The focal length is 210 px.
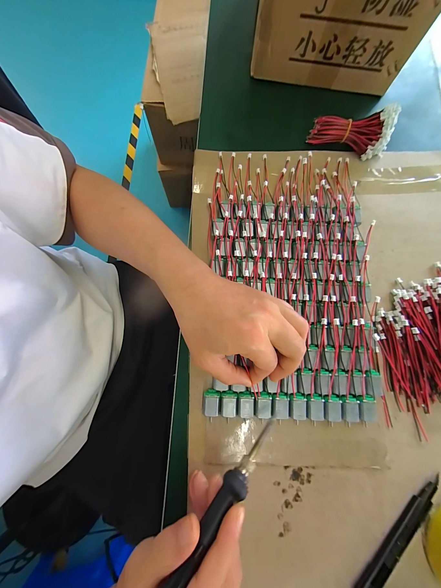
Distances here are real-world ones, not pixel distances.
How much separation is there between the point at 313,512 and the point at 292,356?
18.0 cm

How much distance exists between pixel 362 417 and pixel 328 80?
1.585 feet

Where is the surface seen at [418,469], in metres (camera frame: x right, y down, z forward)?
(0.222, 0.197, 0.234)

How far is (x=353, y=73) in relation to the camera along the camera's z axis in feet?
1.04

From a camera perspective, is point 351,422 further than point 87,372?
No

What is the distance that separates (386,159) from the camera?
315mm

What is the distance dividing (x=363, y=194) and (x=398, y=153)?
0.317 ft

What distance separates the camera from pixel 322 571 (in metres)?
0.21

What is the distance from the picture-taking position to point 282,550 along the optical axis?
0.709ft

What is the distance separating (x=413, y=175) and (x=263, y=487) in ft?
1.53

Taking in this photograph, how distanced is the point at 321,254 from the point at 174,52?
0.89 metres

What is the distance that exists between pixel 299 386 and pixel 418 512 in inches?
6.96

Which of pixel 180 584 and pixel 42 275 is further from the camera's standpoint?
pixel 42 275

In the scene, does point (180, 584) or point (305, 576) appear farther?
point (305, 576)

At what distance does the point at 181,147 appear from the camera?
80.0 centimetres

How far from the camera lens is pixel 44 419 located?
241 mm

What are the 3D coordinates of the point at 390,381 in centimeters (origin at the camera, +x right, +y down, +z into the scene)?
(20.6, 10.6, 25.2)

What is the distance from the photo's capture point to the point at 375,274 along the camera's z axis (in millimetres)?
279

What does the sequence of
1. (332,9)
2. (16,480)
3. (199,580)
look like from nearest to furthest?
(199,580) < (16,480) < (332,9)

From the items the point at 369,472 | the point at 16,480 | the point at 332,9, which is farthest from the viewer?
the point at 332,9

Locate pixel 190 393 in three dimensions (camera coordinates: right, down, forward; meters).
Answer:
(-0.035, 0.118, 0.249)

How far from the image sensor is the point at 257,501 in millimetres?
225

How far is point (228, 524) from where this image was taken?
0.512 feet
